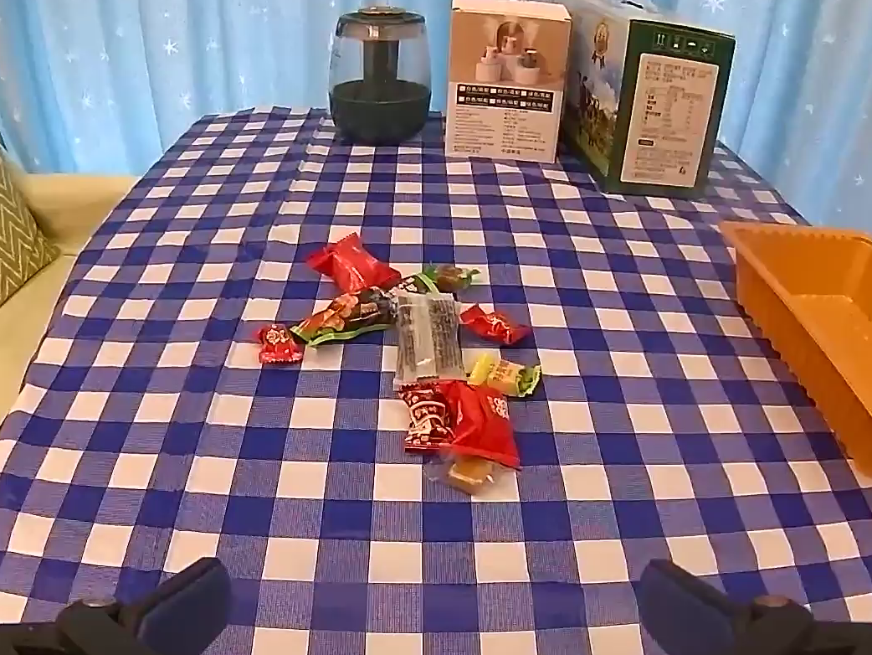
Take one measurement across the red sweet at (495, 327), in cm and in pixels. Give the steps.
Real span ≈ 4.8 cm
Endpoints: (462, 311), (521, 339)
Span in pixels = √((521 − 462)² + (339 − 311)²) = 65 px
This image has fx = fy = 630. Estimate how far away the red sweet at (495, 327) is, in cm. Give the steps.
Depth = focal length × real span / span in pixels = 630 × 4.8 / 65 = 46.5 cm
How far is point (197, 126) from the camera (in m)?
0.782
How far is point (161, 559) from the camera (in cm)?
31.4
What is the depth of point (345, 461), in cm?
37.3
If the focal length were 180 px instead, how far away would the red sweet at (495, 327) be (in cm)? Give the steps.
Depth = focal length × real span / span in pixels = 180 × 4.8 / 65 = 13.3 cm
